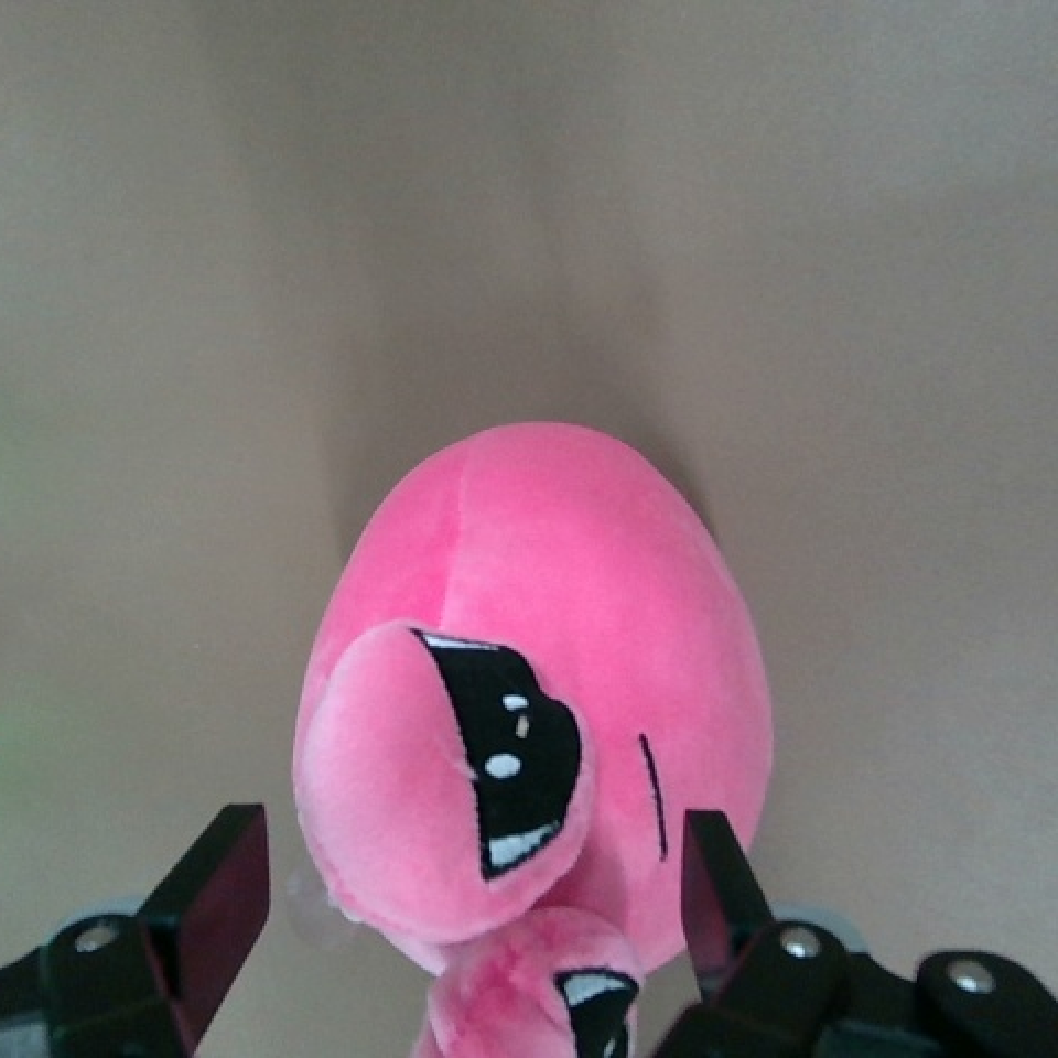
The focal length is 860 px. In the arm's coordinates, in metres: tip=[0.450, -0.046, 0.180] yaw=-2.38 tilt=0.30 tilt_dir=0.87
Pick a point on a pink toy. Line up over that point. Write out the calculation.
Pink toy: pixel (536, 684)
Going straight down, the gripper lands at: (482, 842)
Gap right in the image: about 0.004 m
Gap up in the image: about 0.024 m
Image right, in the arm's axes = (cos(yaw), sin(yaw)) = (cos(-2.38), sin(-2.38)) = (-0.724, -0.690)
Image up, in the arm's axes = (-sin(yaw), cos(yaw)) = (0.690, -0.724)
Move = gap right * image right + gap up * image up = 0.004 * (-0.724, -0.690) + 0.024 * (0.690, -0.724) = (0.014, -0.020) m
Target = tip + move = (0.450, -0.046) + (0.014, -0.020) = (0.464, -0.066) m
Distance to move = sqrt(0.014^2 + (-0.020)^2) = 0.024 m
Lined up to begin with (within 0.02 m)? 0.024 >= 0.02, so no
